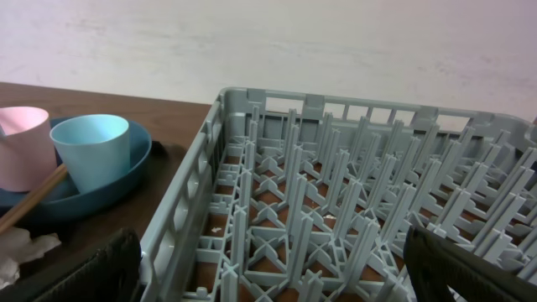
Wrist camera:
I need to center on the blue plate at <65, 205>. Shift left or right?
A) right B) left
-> B
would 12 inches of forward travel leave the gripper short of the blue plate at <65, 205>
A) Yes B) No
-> B
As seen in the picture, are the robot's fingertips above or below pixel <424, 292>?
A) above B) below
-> A
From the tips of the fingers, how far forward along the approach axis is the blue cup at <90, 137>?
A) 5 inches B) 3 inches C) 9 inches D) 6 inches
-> C
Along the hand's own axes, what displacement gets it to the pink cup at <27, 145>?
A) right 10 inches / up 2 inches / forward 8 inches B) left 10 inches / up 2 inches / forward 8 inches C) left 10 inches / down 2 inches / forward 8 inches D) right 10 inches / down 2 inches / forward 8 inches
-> C
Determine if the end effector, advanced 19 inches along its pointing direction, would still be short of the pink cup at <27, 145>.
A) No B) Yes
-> A
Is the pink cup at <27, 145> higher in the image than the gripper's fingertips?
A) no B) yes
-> B
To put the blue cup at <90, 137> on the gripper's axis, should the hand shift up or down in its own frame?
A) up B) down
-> B
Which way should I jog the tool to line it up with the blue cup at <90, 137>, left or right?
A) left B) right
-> A
